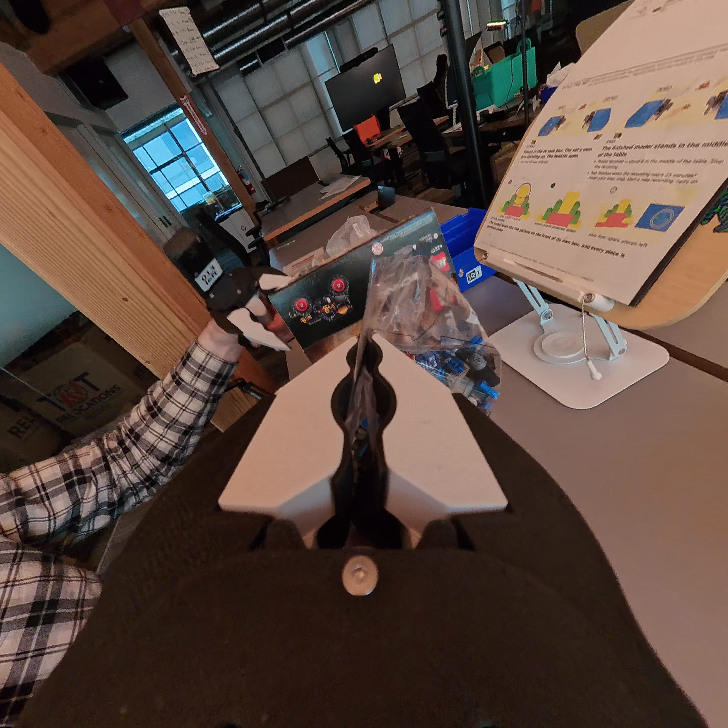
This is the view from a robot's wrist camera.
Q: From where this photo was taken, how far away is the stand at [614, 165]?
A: Depth: 34.6 cm.
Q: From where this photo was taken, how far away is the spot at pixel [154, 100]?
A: Depth: 484.2 cm.
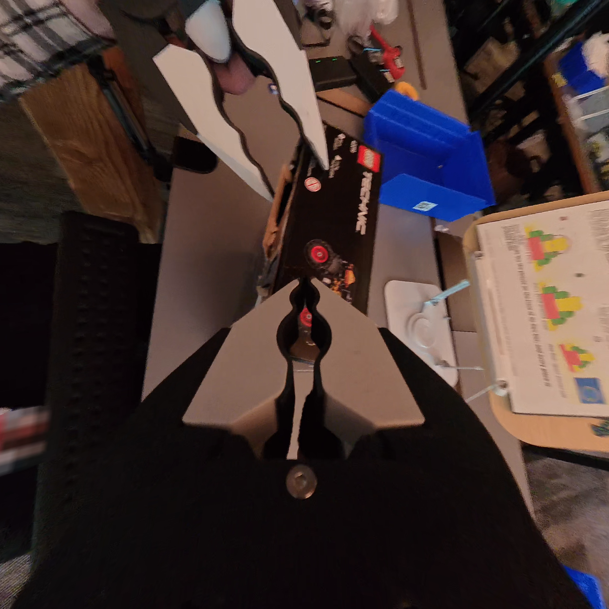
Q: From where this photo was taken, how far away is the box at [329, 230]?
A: Depth: 17.9 cm.
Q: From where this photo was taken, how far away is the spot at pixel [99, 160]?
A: Depth: 62.8 cm.
